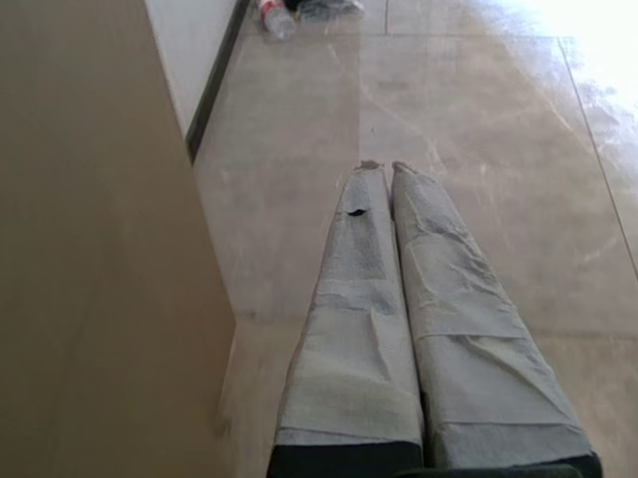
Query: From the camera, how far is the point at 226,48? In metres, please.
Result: approximately 1.38m
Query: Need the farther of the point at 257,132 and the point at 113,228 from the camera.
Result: the point at 257,132
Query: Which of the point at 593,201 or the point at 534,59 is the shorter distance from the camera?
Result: the point at 593,201
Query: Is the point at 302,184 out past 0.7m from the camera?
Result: yes
